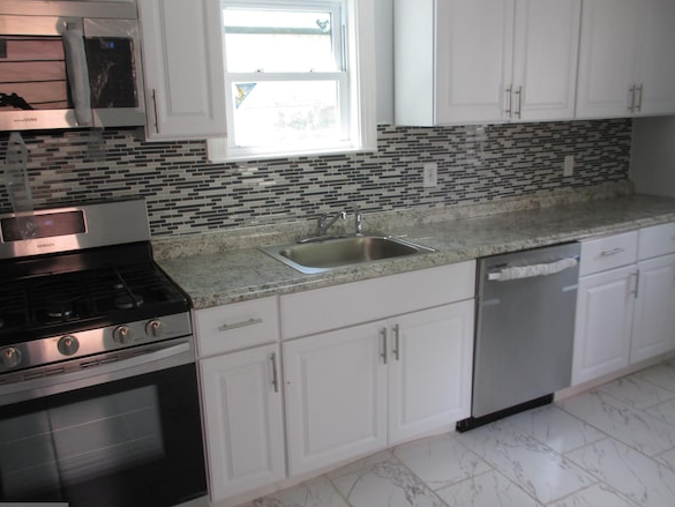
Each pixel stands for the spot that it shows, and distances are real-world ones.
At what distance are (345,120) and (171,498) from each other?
1.76 metres

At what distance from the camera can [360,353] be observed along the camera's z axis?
227 centimetres

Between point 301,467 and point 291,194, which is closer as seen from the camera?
point 301,467

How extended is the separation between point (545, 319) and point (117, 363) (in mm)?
1821

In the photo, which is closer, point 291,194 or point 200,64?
point 200,64

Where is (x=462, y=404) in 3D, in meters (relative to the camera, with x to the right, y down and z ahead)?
(0.55, 0.66, 2.58)

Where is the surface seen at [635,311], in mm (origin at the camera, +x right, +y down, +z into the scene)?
(1531, 297, 3015)

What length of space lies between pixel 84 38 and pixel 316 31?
3.68 feet

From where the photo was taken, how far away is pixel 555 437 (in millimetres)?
2626

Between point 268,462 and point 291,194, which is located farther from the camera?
point 291,194

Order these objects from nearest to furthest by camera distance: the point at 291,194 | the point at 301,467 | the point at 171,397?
the point at 171,397, the point at 301,467, the point at 291,194

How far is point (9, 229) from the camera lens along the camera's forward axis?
2092 millimetres

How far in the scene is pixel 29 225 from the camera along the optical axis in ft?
6.93

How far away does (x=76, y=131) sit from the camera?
2184 mm

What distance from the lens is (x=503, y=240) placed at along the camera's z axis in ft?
8.35

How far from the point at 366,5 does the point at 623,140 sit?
1998 millimetres

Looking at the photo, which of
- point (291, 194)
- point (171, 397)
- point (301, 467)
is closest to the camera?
point (171, 397)

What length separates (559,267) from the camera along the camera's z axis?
2.59 m

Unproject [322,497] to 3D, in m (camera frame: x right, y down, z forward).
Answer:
(-0.06, 0.94, 2.29)

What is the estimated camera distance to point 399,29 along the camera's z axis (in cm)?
273

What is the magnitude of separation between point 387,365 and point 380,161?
1022mm

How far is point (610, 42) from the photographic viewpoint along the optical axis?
3.00 meters

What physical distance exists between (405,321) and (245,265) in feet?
2.19
